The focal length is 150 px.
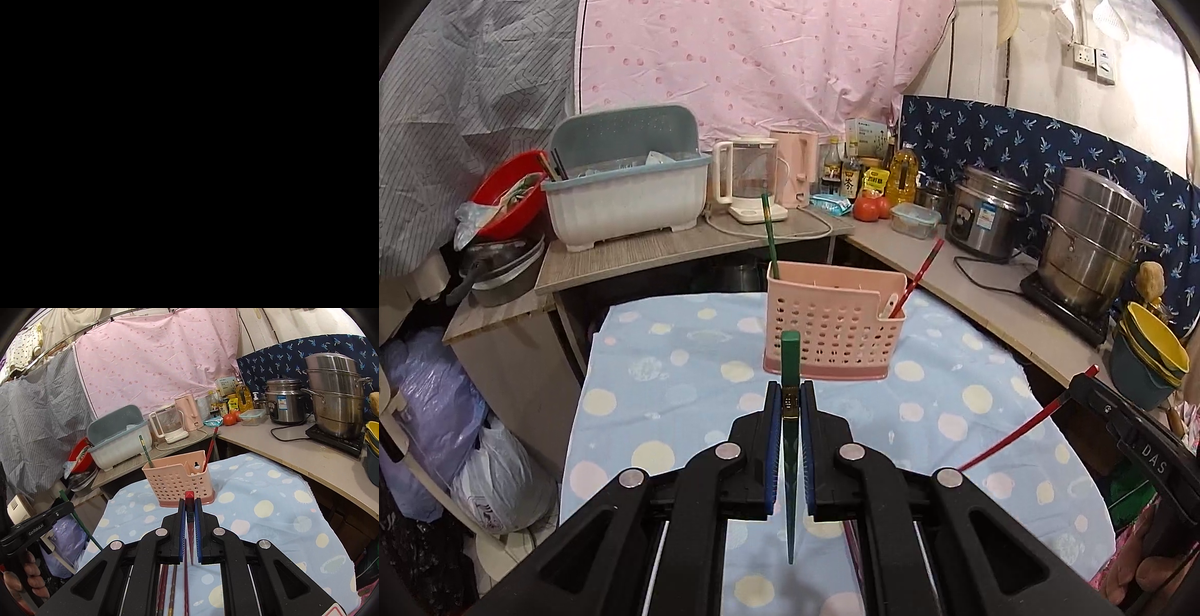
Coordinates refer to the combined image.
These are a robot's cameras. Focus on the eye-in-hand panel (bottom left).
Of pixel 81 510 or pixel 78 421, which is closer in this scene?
pixel 81 510

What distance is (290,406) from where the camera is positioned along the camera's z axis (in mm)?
598

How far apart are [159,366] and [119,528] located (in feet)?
3.51

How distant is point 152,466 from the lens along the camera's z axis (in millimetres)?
462

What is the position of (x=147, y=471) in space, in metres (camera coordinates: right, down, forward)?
(-0.126, 0.010, 0.418)

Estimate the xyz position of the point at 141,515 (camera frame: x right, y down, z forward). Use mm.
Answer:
(-167, 164, 461)

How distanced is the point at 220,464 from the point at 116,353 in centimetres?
106.4

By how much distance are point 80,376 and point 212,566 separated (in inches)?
50.96

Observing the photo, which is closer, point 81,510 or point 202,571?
point 202,571

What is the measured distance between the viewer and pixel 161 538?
0.07 m

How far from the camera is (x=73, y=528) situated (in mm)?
748

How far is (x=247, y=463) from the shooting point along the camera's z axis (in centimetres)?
56.1

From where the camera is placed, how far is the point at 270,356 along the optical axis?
28.29 inches

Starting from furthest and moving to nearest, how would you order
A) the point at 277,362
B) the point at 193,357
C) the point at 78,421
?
the point at 193,357 → the point at 78,421 → the point at 277,362

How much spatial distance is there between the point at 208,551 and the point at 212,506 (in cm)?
35.6

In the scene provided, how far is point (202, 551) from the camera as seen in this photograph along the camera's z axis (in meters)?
0.07

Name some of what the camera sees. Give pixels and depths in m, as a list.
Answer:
- red chopstick (189, 496): 0.116 m

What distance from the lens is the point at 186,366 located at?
971mm
